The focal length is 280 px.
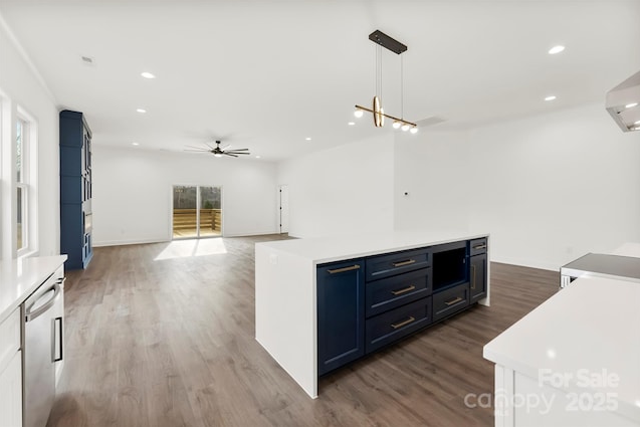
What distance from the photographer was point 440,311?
2738 mm

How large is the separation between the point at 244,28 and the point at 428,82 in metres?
2.42

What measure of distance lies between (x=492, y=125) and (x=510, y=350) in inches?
247

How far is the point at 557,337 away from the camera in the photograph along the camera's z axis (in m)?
0.81

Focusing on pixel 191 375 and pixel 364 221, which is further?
pixel 364 221

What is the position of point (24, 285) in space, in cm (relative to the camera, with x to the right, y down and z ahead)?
(-141, 35, 133)

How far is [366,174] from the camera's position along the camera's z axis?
278 inches

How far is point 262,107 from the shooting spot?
182 inches

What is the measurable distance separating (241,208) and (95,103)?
596 centimetres

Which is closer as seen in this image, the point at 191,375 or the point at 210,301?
the point at 191,375

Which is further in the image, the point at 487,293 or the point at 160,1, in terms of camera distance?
the point at 487,293

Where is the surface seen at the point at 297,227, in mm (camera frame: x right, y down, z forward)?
(-784, 497, 9774)

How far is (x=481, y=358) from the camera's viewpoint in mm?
2232

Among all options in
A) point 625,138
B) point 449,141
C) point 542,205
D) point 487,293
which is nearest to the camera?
point 487,293

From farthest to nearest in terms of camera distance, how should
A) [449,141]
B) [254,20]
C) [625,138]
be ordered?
[449,141], [625,138], [254,20]

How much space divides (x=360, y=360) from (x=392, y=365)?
252 millimetres

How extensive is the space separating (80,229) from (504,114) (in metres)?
7.99

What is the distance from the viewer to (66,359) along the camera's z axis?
2.24m

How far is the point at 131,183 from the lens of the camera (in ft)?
27.3

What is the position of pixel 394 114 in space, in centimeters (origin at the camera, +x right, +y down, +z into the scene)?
(134, -180, 501)

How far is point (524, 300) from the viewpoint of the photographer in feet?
11.5

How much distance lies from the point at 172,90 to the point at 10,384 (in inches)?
149

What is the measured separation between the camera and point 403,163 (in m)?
6.32
